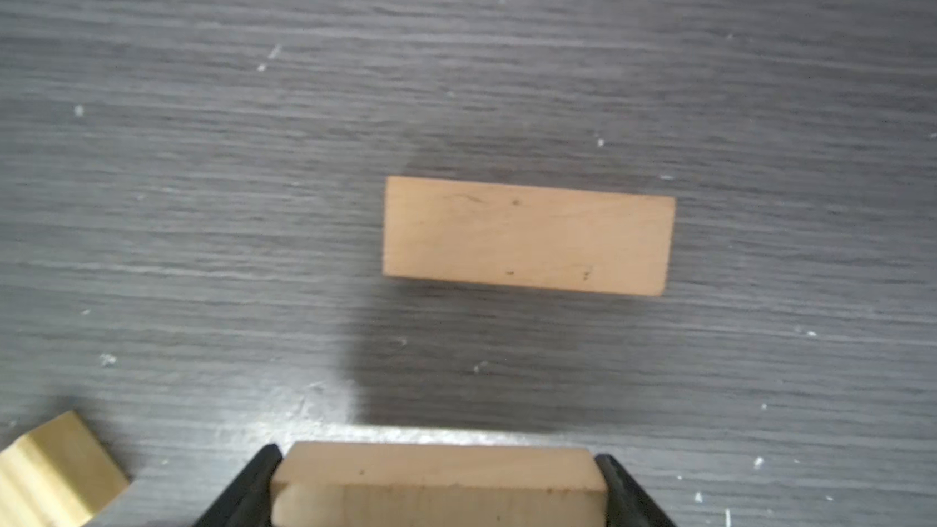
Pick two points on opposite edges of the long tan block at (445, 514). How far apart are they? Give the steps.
True span ≈ 6.9 cm
Endpoints: (272, 511), (605, 517)
Apparent span = √((605 - 272)² + (517 - 511)²) = 333 px
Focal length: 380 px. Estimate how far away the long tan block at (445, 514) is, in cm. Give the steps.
Distance from the camera = focal length · true span / apparent span = 380 · 6.9 / 333 = 7.9 cm
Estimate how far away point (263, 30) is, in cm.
10.4
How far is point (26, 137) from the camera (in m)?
0.110
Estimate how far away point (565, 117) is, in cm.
10.4
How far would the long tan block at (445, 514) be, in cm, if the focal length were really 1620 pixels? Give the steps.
Distance from the camera = focal length · true span / apparent span = 1620 · 6.9 / 333 = 33.6 cm
